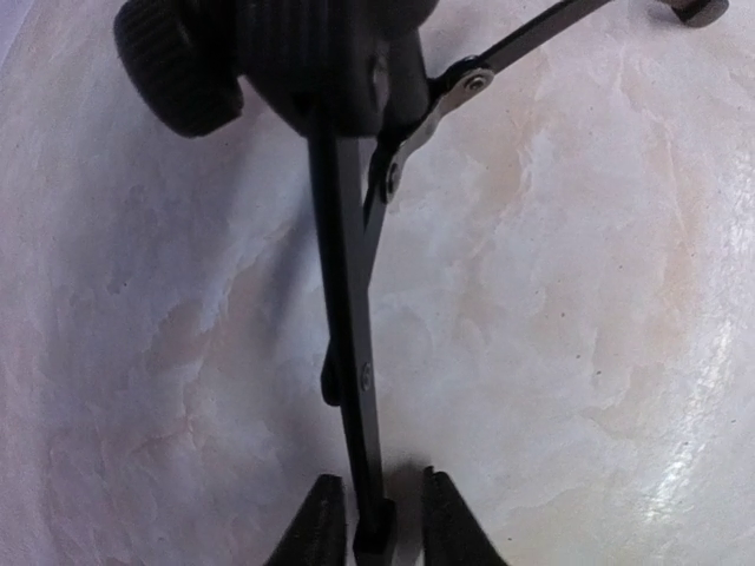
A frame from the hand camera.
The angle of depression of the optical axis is 79 degrees.
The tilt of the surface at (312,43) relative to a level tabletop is 33 degrees.
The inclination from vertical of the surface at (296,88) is 18 degrees.
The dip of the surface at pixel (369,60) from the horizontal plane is 80 degrees.
